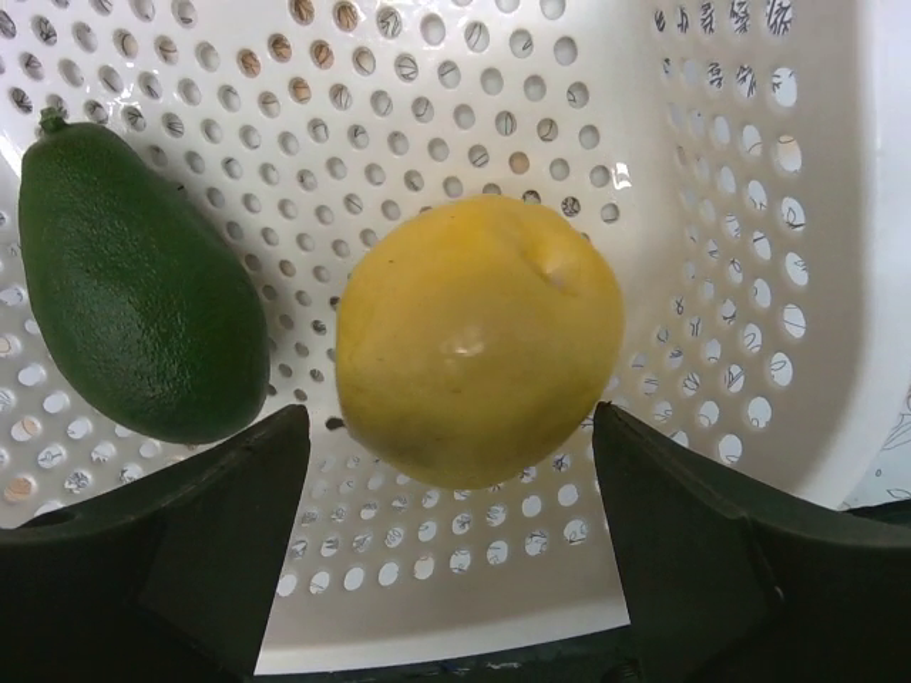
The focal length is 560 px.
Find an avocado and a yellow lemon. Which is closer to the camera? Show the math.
Avocado: at (135, 286), depth ≈ 14.5 cm
Yellow lemon: at (477, 342), depth ≈ 12.3 cm
Compare the depths: 12.3 < 14.5
Closer: yellow lemon
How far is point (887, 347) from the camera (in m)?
0.10
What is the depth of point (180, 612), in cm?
8.0
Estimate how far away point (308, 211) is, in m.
0.18
